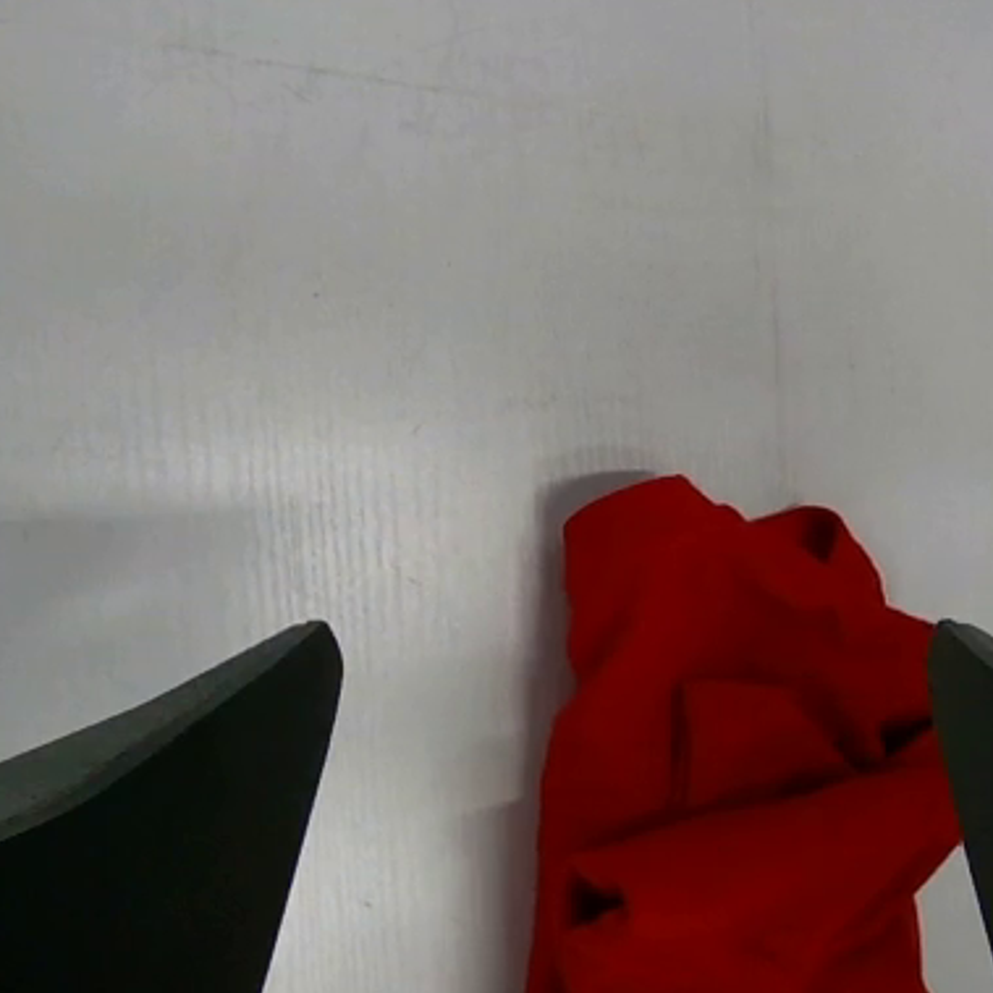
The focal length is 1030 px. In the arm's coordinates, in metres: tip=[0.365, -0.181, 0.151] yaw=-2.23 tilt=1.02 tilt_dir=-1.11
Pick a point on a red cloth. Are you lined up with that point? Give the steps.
Red cloth: pixel (748, 810)
Going straight down, the gripper lands at: (283, 591)
Offset right in the picture ~ 0.127 m
Offset up in the picture ~ -0.070 m
Picture right, in the arm's axes = (cos(yaw), sin(yaw)) = (cos(-2.23), sin(-2.23)) = (-0.612, -0.790)
Picture up, in the arm's axes = (-sin(yaw), cos(yaw)) = (0.790, -0.612)
Move = offset right * picture right + offset up * picture up = 0.127 * (-0.612, -0.790) + (-0.070) * (0.790, -0.612) = (-0.133, -0.057) m
Target = tip + move = (0.365, -0.181) + (-0.133, -0.057) = (0.232, -0.238) m
Length of the move = sqrt((-0.133)**2 + (-0.057)**2) = 0.145 m
Lined up (within 0.02 m)? 0.145 >= 0.02, so no
